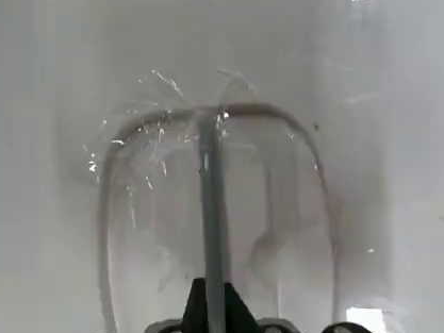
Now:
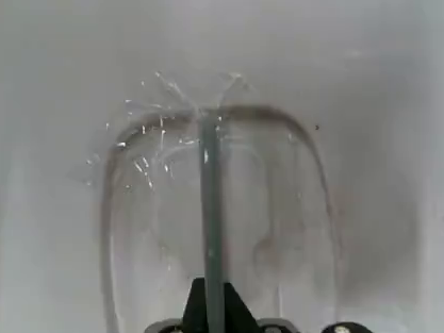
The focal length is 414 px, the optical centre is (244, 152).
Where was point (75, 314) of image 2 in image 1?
[23, 306]
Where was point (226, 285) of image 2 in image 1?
on the gripper
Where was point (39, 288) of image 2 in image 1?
out of view
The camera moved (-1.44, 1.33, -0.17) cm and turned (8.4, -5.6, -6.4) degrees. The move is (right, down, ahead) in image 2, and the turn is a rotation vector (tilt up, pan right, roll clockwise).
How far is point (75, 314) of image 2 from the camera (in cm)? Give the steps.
Same point in image 1: (23, 306)
Lens distortion: small
With the camera's turn undone = (23, 306) rotated by (-8.4, 5.6, 6.4) degrees = (42, 345)
Shift in x = 42 - 75 = -33 px
Pixels from centre = 42 - 244 = -202 px
Depth = (focal length × move right - pixels from centre × move ahead) / shift = (414 × (-1.44) - (-202) × (-0.17)) / (-33) = (-596.16 - 34.34) / (-33) = -630.5 / (-33) = 19.1 cm
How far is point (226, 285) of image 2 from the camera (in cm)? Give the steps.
Same point in image 1: it moves with the camera, so can't triangulate
Estimated depth ≈ 14.7 cm
